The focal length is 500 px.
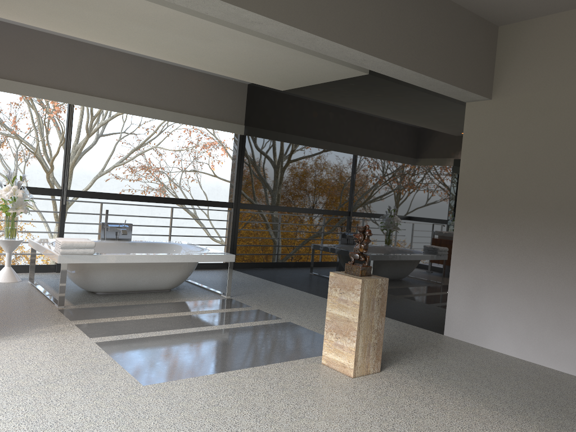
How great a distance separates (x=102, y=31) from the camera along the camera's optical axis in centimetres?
522

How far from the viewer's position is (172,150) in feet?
62.8

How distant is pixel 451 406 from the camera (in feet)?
10.3

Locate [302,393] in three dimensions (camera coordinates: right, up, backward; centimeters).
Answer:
(9, -115, -314)

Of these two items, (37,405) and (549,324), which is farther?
(549,324)

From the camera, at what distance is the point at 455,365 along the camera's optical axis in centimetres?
400

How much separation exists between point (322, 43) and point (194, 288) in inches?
148

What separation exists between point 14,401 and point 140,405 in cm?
66

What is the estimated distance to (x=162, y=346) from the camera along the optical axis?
382 cm

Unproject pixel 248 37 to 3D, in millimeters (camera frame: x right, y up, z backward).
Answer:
(-397, 1733, -4994)

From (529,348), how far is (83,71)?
19.7ft

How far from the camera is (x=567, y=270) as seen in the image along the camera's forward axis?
4.10 metres

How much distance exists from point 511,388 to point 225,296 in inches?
129

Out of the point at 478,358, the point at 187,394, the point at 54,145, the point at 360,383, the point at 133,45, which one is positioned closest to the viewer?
the point at 187,394

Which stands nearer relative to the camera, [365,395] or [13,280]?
[365,395]

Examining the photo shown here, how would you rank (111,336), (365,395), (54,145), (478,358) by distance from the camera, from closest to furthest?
(365,395) < (111,336) < (478,358) < (54,145)

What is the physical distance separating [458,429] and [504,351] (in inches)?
75.9

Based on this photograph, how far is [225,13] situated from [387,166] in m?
3.08

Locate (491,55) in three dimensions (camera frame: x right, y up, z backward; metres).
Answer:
(1.90, 1.45, -4.65)

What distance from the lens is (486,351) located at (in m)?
4.50

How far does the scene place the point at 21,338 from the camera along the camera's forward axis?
12.2ft

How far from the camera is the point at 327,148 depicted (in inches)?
254

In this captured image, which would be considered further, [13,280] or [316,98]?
[316,98]
